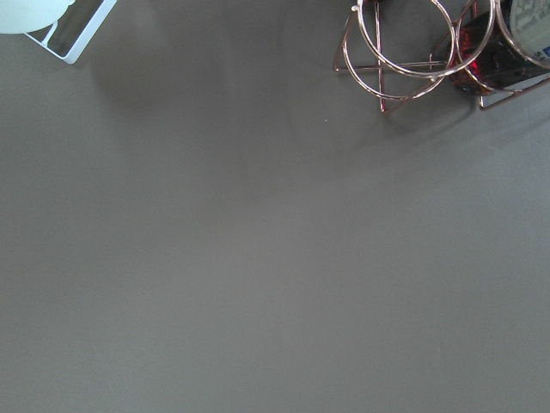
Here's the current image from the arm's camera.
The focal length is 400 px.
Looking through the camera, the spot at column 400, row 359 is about 0.375 m away.
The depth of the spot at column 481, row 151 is 0.374 m.
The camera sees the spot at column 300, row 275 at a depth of 0.377 m.
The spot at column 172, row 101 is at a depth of 0.380 m.
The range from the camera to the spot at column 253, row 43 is 0.379 m.
